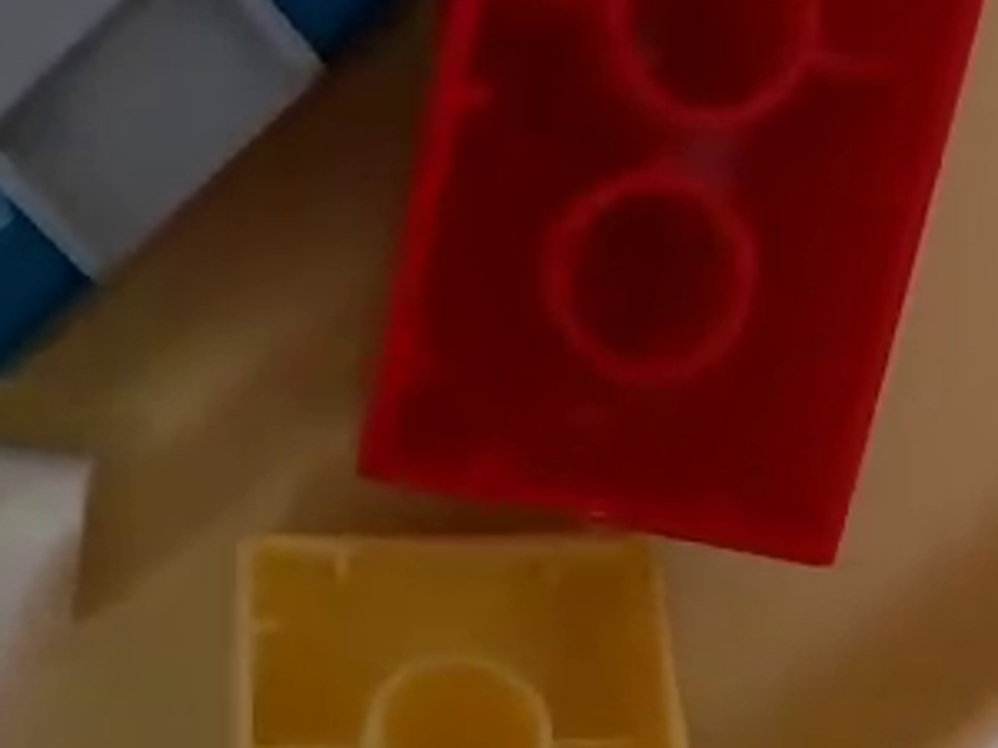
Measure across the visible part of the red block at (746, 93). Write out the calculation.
Real size ≈ 3.3 cm
Opposite edges: (442, 21), (947, 141)
Size in the image = √((947 - 442)² + (141 - 21)²) = 519 px
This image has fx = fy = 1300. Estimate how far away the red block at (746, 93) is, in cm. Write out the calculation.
Distance from the camera = focal length × real size / size in the image = 1300 × 3.3 / 519 = 8.3 cm
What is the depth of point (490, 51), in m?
0.080
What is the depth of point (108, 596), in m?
0.105
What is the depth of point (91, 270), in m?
0.088
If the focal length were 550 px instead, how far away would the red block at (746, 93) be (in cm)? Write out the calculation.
Distance from the camera = focal length × real size / size in the image = 550 × 3.3 / 519 = 3.5 cm
